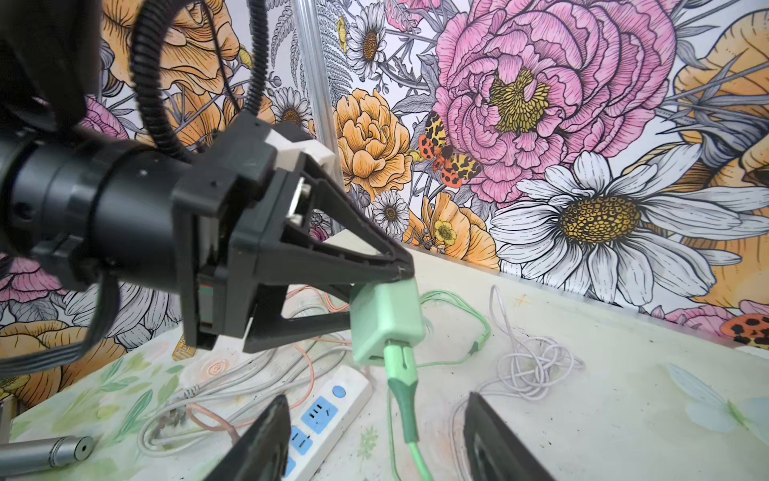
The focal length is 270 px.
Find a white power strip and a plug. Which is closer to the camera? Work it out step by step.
White power strip: pixel (329, 416), depth ≈ 32.4 cm
Plug: pixel (385, 323), depth ≈ 12.4 cm
Compare the depths: 12.4 < 32.4
Closer to the camera: plug
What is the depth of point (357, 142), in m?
0.725
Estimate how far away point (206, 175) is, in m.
0.090
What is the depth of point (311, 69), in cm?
68.2
